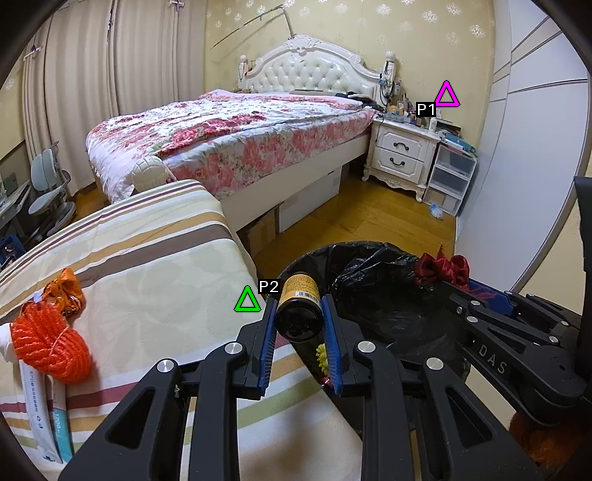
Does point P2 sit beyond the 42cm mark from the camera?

no

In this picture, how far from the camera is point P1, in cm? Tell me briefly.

Its depth is about 128.3cm.

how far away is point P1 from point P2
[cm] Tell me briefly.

They're about 218.3cm apart.

